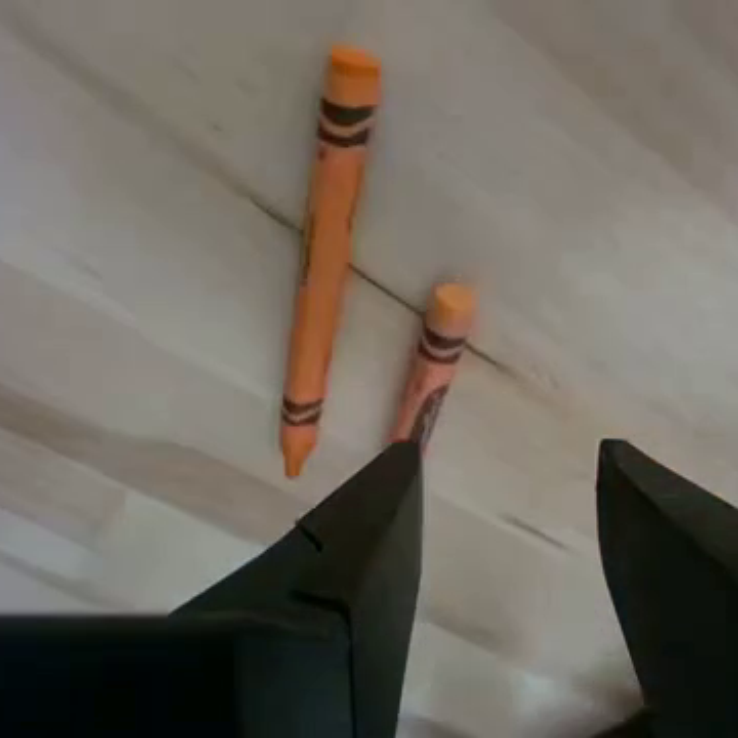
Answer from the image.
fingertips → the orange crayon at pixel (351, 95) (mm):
67
